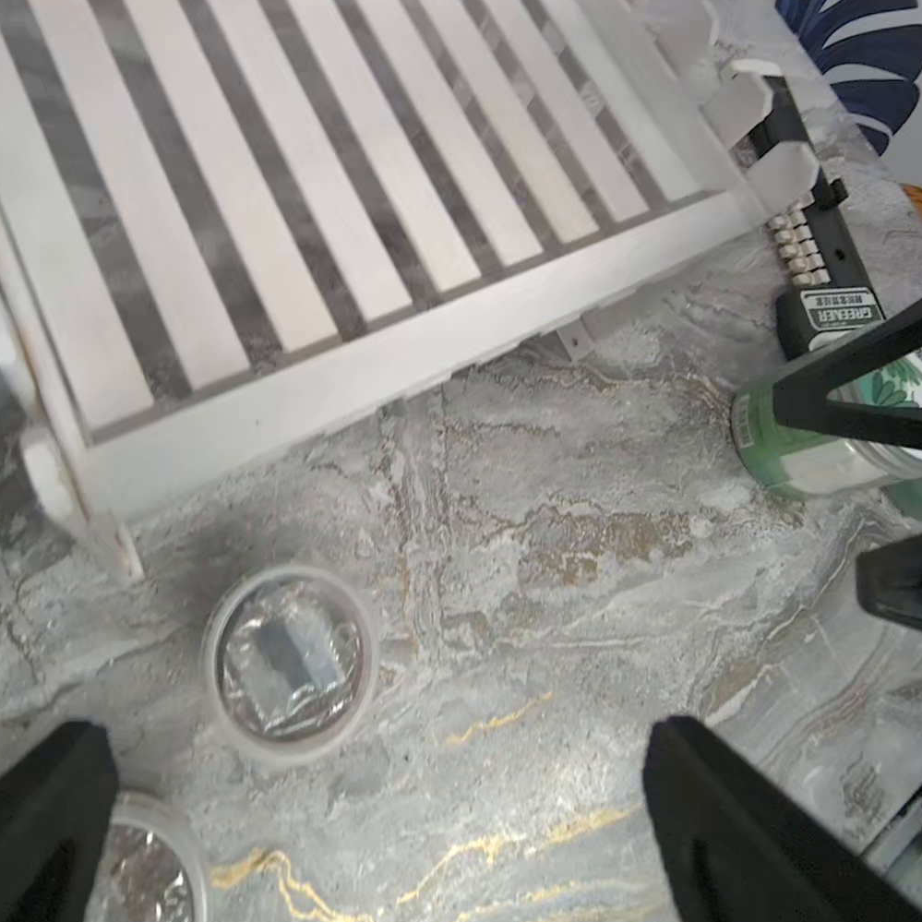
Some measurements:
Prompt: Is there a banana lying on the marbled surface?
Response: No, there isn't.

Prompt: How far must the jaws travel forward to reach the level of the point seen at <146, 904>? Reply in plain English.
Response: The point seen at <146, 904> is 52 mm ahead.

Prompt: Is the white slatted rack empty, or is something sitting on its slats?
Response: The white slatted rack is empty.

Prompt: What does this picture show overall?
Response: A gripper's-eye view of a grey marbled surface with a white slatted rack, small round clear containers, a green can and a black tool labelled GREENER.

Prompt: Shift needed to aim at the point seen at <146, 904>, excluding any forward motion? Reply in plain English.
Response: 78 mm to the left and 144 mm down to line up with the point seen at <146, 904>.

